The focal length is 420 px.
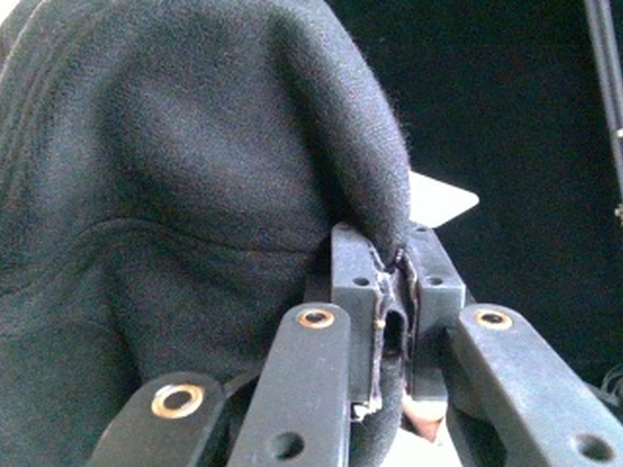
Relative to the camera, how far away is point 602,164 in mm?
1020

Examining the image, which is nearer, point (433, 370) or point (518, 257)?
point (433, 370)

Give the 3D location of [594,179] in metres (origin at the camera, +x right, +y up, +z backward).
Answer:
(0.735, 0.139, -1.039)

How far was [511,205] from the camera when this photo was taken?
116.9cm

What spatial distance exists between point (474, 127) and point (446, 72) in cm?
17.0

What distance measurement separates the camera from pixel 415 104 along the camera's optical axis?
1.22m

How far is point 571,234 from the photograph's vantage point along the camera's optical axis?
1.11 metres

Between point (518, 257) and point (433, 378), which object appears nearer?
point (433, 378)

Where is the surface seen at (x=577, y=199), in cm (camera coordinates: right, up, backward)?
(71.1, 9.1, -107.6)

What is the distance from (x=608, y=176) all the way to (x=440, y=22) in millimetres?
600

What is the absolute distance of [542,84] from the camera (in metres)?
1.04

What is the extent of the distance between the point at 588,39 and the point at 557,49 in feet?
0.22

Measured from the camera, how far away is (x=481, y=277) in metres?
1.27

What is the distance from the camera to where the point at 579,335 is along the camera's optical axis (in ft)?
3.86

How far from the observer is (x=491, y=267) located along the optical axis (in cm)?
124.8

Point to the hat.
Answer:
(154,213)

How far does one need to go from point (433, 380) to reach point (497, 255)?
4.146 ft
